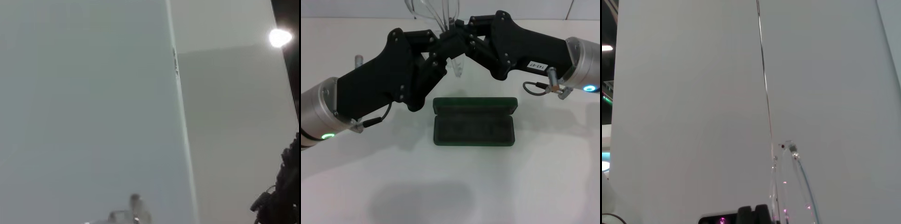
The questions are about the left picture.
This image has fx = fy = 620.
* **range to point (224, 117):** 192 cm
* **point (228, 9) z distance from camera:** 209 cm
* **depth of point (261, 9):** 208 cm
